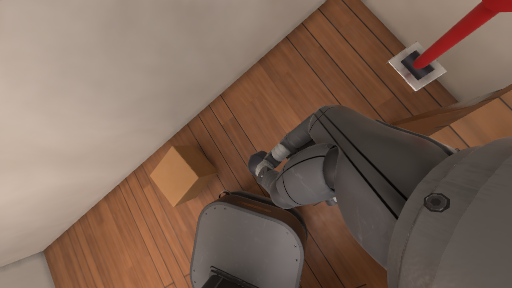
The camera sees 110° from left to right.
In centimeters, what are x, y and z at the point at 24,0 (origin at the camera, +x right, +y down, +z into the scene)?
(-44.2, -27.4, 34.3)

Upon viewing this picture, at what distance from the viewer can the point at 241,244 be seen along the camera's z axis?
27.19 inches

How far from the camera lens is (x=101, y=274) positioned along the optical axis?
4.334 ft

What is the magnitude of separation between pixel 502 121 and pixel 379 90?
0.60 metres

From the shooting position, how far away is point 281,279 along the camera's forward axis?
0.64 metres

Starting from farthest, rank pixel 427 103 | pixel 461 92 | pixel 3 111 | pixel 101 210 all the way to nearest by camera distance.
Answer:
pixel 101 210 → pixel 427 103 → pixel 461 92 → pixel 3 111

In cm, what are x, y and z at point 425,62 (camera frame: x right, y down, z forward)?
(21.6, -10.4, 22.9)

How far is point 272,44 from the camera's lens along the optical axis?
88.5 cm

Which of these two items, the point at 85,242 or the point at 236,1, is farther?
the point at 85,242

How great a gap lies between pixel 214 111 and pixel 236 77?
0.733ft

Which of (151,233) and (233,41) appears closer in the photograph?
(233,41)

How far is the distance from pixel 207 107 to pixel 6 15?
71.7cm

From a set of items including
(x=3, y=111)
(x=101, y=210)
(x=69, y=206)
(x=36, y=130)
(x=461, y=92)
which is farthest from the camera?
(x=101, y=210)

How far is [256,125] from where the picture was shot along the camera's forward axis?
935 millimetres

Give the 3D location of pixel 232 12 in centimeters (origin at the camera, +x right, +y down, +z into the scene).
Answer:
(-8.0, -44.8, 61.2)

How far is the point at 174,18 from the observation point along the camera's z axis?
52.4 centimetres

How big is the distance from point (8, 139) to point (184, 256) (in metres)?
0.93

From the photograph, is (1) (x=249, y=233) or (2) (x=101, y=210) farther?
(2) (x=101, y=210)

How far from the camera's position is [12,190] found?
75.1 centimetres

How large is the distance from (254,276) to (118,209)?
1132 millimetres

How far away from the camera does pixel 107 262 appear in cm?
130.1

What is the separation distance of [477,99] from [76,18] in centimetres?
83.9

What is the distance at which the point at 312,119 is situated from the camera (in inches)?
4.23
